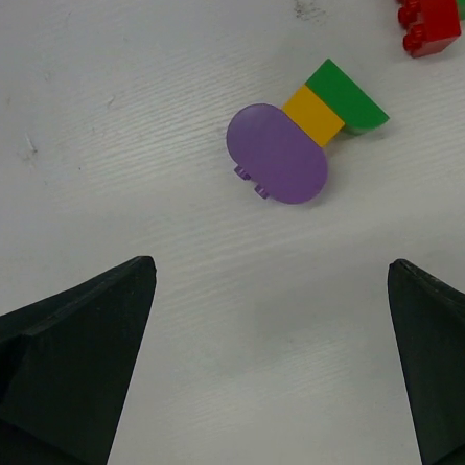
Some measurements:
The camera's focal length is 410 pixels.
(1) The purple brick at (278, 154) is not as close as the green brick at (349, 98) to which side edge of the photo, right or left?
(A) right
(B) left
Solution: A
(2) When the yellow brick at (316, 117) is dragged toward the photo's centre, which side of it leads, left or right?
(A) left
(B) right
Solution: A
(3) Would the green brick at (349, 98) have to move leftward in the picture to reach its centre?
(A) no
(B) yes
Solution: B
